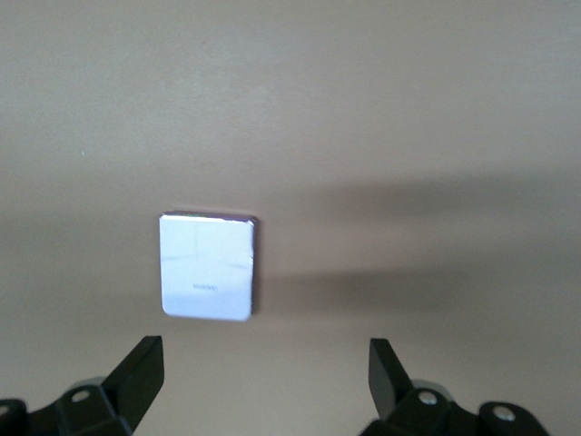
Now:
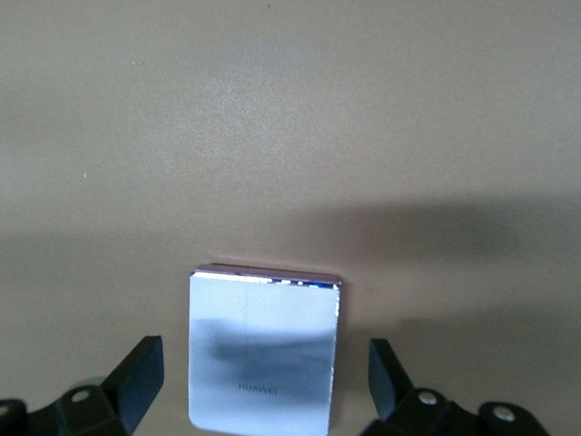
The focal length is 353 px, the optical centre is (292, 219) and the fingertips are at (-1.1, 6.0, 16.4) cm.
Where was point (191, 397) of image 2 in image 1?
[163, 296]
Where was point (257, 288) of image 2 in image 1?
[202, 225]
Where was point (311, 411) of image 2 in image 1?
[239, 300]
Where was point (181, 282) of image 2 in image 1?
[153, 224]
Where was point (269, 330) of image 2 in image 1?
[211, 250]
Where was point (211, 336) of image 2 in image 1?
[175, 256]
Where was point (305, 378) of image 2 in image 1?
[234, 279]
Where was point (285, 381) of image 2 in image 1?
[222, 281]
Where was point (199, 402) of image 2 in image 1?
[168, 298]
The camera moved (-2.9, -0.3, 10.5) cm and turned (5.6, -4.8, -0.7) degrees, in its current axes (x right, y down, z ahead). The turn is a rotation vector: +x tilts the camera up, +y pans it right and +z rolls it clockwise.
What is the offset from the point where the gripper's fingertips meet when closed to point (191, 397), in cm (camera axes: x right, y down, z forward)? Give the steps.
In image 1: (163, 296)
Lens distortion: small
Without the rotation = (163, 296) rotated by (-5.6, 4.8, 0.7) degrees = (192, 329)
Parallax in y = 329 - 397 = -68 px
Pixels from centre = 329 - 219 = 110 px
Depth = (focal length * move down - pixels from centre * move ahead) / parallax = (353 * (-0.3) - 110 * 10.5) / (-68) = (-105.9 - 1155) / (-68) = -1260.9 / (-68) = 18.5 cm
Right of the camera ≈ -5.4 cm
Down from the camera ≈ 9.4 cm
From the fingertips = (right, down, depth) - fingertips = (-5.4, 9.4, 18.5) - (-1.1, 6.0, 16.4) = (-4.3, 3.4, 2.1) cm
Between the fingers? no
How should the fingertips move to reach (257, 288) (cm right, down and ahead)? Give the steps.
In image 1: (202, 225)
Lens distortion: small
Without the rotation = (202, 225) rotated by (-5.6, 4.8, 0.7) degrees = (232, 258)
Parallax in y = 258 - 288 = -30 px
Pixels from centre = 258 - 219 = 39 px
Depth = (focal length * move down - pixels from centre * move ahead) / parallax = (353 * (-0.3) - 39 * 10.5) / (-30) = (-105.9 - 409.5) / (-30) = -515.4 / (-30) = 17.2 cm
Right of the camera = (x - centre x) * depth / focal length = (257 - 292) * 17.2 / 353 = -1.7 cm
Down from the camera = (y - centre y) * depth / focal length = (288 - 219) * 17.2 / 353 = 3.4 cm
From the fingertips = (right, down, depth) - fingertips = (-1.7, 3.4, 17.2) - (-1.1, 6.0, 16.4) = (-0.6, -2.6, 0.8) cm
Between the fingers? no
